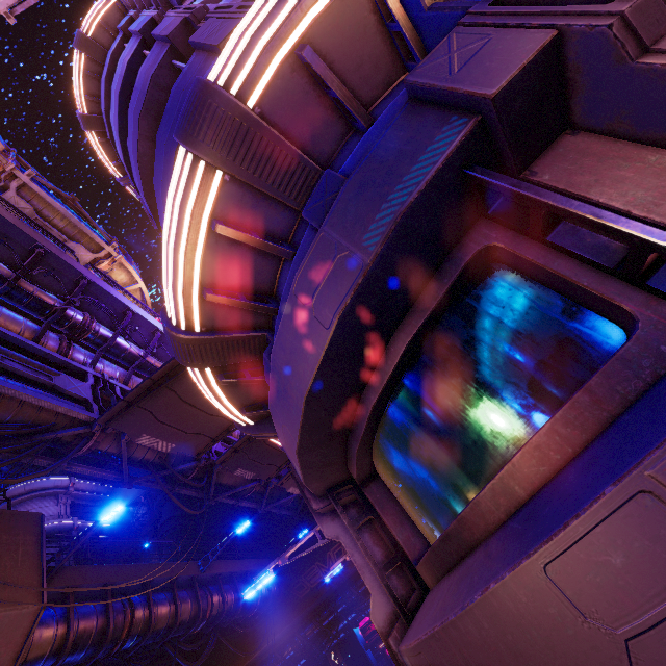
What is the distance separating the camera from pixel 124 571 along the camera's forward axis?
44.3 ft

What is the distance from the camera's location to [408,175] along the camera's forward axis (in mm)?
2234

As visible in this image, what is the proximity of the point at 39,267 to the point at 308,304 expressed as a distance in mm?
12276

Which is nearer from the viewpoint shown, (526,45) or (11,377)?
(526,45)

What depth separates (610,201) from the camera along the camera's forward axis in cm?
189

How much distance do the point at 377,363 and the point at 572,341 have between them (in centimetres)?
139

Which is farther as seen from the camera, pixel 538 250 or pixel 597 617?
pixel 538 250

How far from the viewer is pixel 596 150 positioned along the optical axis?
2.06m

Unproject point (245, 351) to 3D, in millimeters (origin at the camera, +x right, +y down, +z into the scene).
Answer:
(-1088, 225, 4121)

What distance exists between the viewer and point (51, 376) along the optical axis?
991cm

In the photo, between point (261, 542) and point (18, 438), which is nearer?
point (18, 438)

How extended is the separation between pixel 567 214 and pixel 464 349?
3.54 feet

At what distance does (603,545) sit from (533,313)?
4.56ft

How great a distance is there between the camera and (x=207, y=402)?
10.4 meters

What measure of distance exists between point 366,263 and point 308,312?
67 cm

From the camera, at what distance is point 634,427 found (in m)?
1.51

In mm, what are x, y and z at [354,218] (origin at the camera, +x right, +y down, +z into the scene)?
(157, -848, 2457)

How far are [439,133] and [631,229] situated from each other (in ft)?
4.09

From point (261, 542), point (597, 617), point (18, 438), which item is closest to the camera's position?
point (597, 617)

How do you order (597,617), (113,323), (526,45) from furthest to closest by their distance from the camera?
1. (113,323)
2. (526,45)
3. (597,617)

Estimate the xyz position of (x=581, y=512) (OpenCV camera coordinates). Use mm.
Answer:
(1028, 744, 1380)

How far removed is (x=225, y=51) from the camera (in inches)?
112

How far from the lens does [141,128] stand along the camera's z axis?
7.23 m
